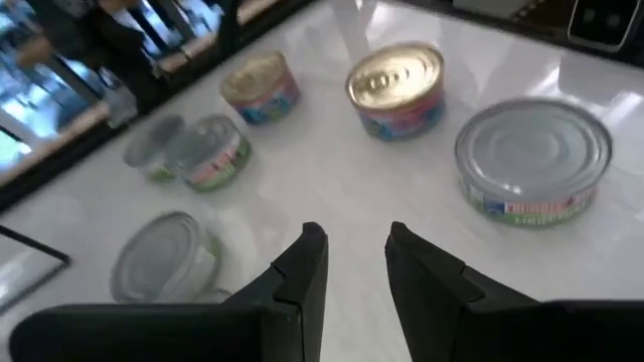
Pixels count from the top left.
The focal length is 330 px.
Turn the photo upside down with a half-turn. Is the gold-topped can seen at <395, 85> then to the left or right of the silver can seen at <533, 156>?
right
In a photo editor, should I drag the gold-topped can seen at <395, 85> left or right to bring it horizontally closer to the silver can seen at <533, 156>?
right
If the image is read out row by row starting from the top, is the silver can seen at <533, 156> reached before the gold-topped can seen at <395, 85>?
no
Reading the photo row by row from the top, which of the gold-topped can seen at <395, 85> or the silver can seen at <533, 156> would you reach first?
the gold-topped can
